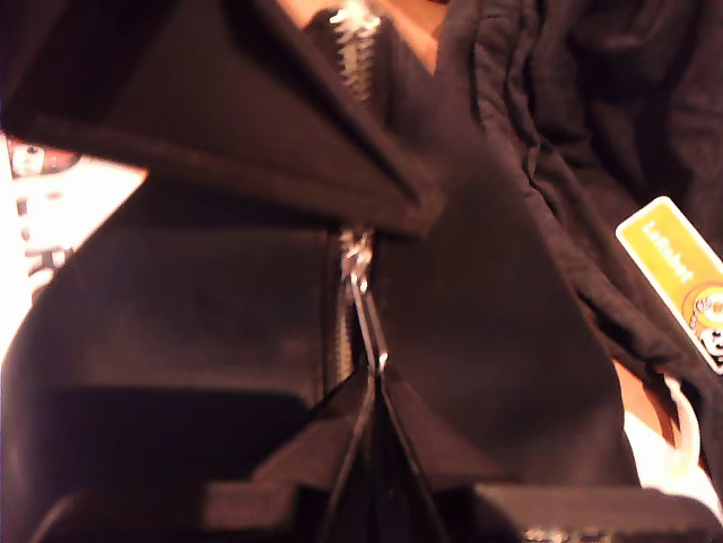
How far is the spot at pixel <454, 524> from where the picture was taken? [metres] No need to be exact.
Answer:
0.06
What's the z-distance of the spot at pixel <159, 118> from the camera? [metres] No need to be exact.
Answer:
0.09
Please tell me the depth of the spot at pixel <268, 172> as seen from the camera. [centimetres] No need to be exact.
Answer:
10
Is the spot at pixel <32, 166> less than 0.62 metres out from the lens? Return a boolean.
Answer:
true
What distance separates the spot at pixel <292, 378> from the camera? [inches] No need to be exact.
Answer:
5
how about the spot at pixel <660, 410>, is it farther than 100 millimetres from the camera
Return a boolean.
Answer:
true
